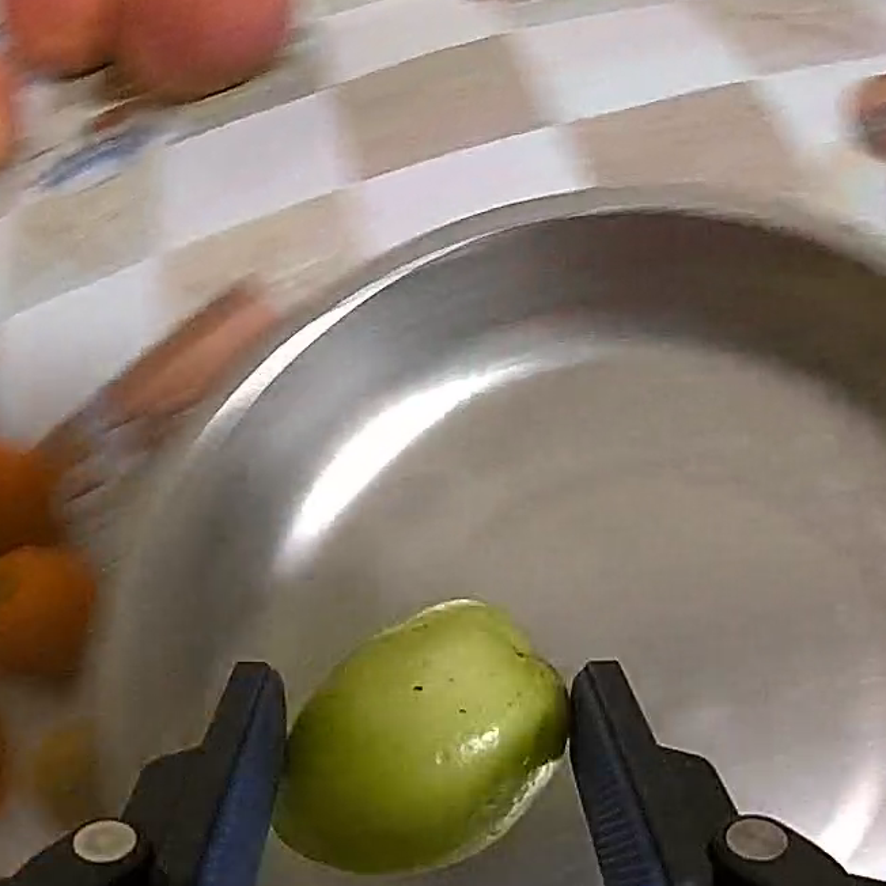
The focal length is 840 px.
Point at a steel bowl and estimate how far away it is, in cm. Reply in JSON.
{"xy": [712, 440], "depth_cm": 20.0}
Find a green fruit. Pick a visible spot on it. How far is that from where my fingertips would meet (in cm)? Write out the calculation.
Where the fingertips would meet: pixel (425, 700), depth ≈ 12.9 cm
Green fruit: pixel (434, 735), depth ≈ 11.0 cm
Ahead = object depth - fingertip depth = 11.0 - 12.9 = -1.9 cm
Right of the fingertips ≈ 0.1 cm
Down from the fingertips ≈ 0.0 cm
Total distance = sqrt(ahead^2 + right^2 + down^2) = sqrt((-1.9)^2 + 0.1^2 + 0.0^2) = 1.9 cm
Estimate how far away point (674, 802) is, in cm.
8.5
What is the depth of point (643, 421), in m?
0.205
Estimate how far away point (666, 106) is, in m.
0.235
